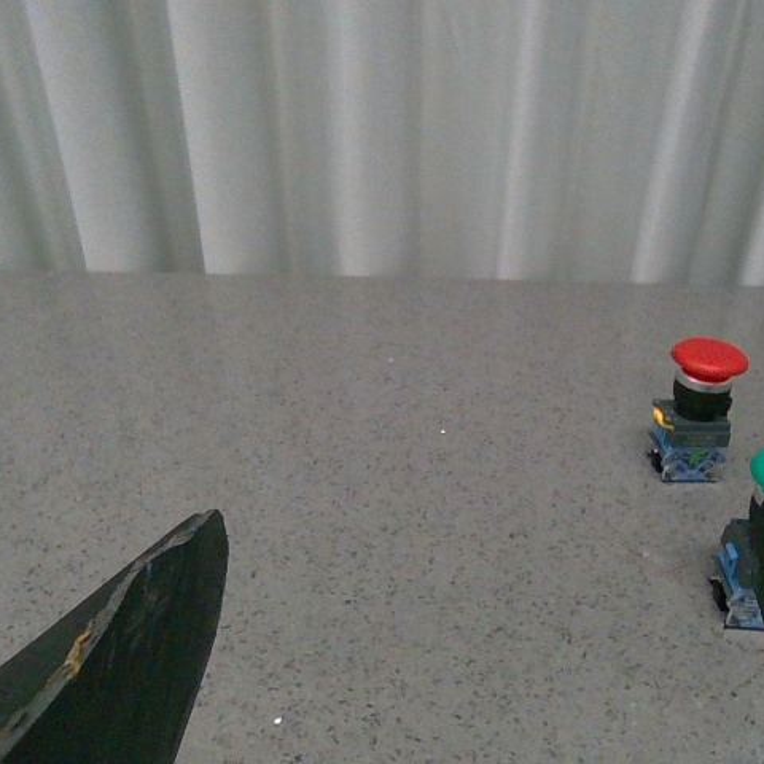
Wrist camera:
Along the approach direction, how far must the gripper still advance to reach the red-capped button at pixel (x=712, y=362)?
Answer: In the gripper's forward direction, the gap from the tips to the red-capped button at pixel (x=712, y=362) measures 21.4 centimetres.
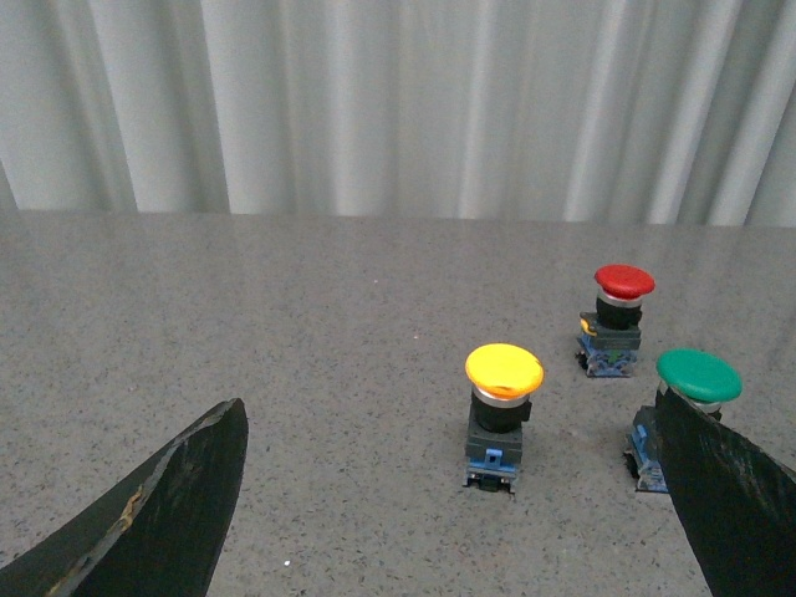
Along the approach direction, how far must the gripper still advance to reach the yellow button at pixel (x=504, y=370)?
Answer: In the gripper's forward direction, the gap from the tips to the yellow button at pixel (x=504, y=370) measures 12.0 centimetres.
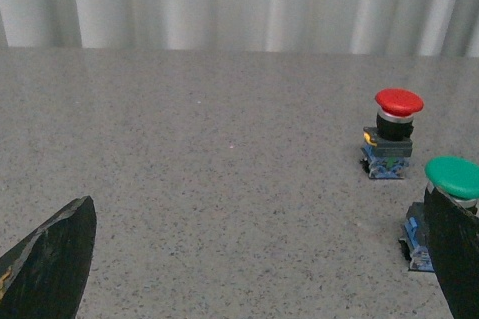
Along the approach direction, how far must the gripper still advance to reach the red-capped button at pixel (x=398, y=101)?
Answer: In the gripper's forward direction, the gap from the tips to the red-capped button at pixel (x=398, y=101) measures 21.6 centimetres.
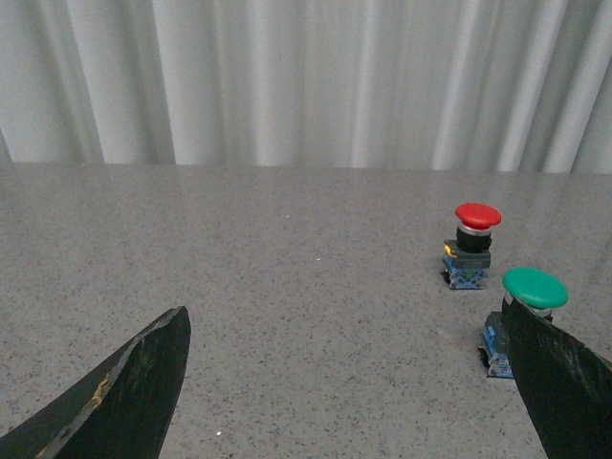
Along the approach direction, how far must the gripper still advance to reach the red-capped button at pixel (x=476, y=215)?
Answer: In the gripper's forward direction, the gap from the tips to the red-capped button at pixel (x=476, y=215) measures 21.6 centimetres.
